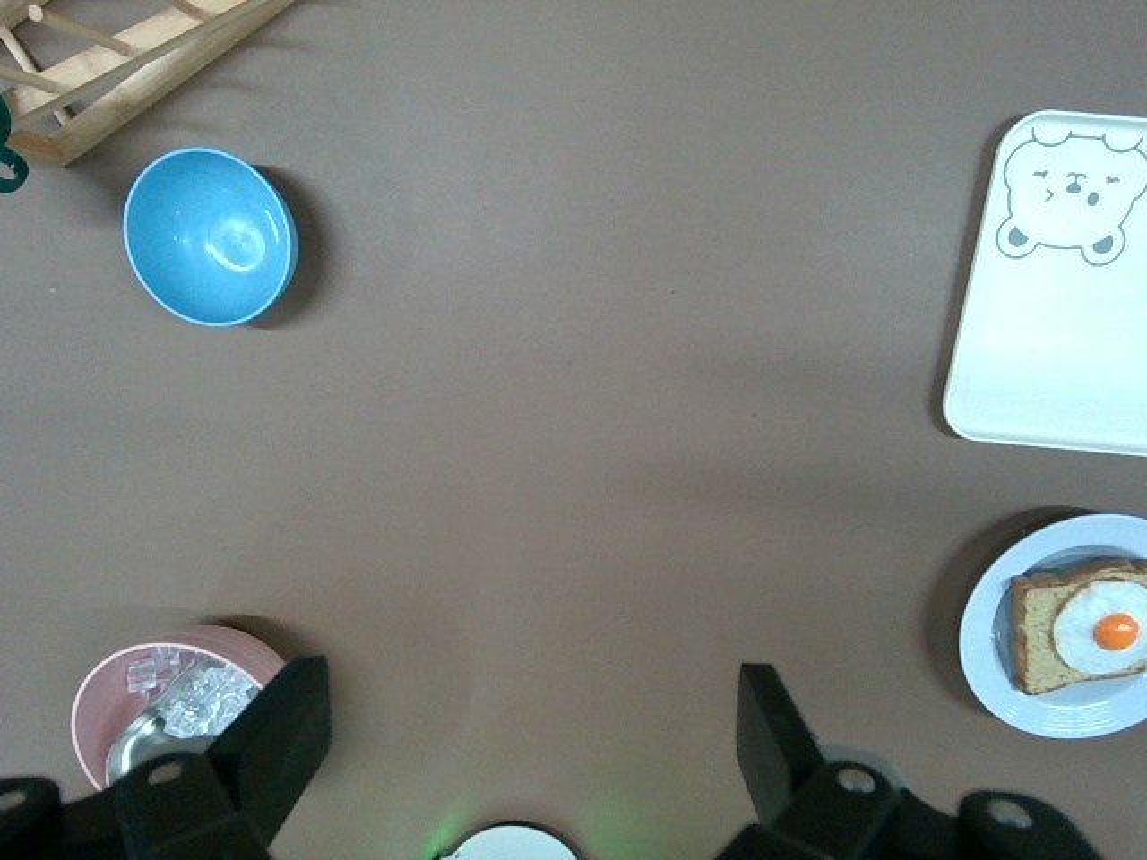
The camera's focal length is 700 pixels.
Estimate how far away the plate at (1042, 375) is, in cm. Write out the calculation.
Real span: about 27.4 cm
Edge pixels: (1045, 111), (1045, 447)
Span in pixels = 447 - 111 = 336 px
Depth = focal length * real span / span in pixels = 700 * 27.4 / 336 = 57.1 cm
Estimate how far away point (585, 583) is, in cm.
65.4
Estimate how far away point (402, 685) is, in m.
0.69
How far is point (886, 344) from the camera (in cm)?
59.3
